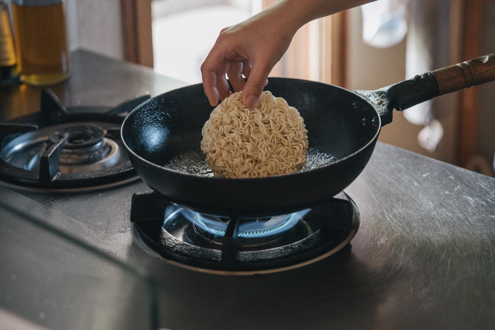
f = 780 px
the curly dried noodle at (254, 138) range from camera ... 83.7 cm
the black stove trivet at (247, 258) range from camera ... 73.2 cm
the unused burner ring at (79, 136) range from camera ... 97.8 cm
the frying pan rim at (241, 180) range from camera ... 68.6 cm
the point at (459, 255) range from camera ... 74.0 cm
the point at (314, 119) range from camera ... 91.2 cm
